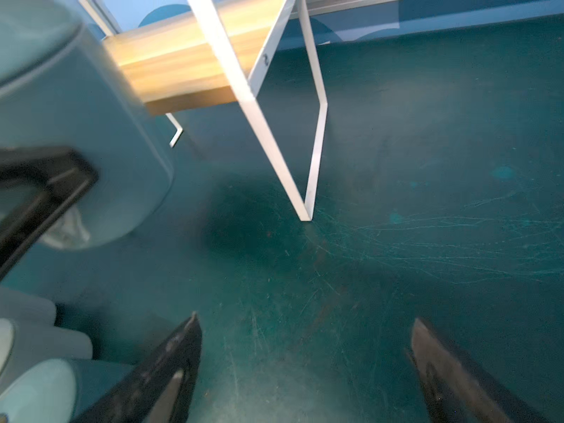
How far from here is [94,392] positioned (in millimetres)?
183

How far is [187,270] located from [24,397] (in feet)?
0.471

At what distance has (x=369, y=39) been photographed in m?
0.465

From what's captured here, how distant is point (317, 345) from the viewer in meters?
0.211

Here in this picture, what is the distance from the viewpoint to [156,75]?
0.693ft

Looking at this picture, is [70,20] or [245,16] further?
[245,16]

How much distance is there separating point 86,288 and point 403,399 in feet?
1.234

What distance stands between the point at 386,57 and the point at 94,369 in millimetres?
543

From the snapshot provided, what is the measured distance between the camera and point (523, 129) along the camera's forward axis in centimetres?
25.3

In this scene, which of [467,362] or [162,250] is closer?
[467,362]

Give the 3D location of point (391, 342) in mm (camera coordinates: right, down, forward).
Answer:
(91, 100, 194)

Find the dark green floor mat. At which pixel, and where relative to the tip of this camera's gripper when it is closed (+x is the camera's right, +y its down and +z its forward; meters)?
(440,183), offset (0.170, -0.075, 0.155)

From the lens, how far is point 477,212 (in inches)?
8.79

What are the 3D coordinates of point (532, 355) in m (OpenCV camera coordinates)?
(0.181, 0.097, 0.162)

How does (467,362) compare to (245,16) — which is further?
(245,16)

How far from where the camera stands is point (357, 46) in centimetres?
46.5

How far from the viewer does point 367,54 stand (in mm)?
435

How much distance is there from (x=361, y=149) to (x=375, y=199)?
0.263ft
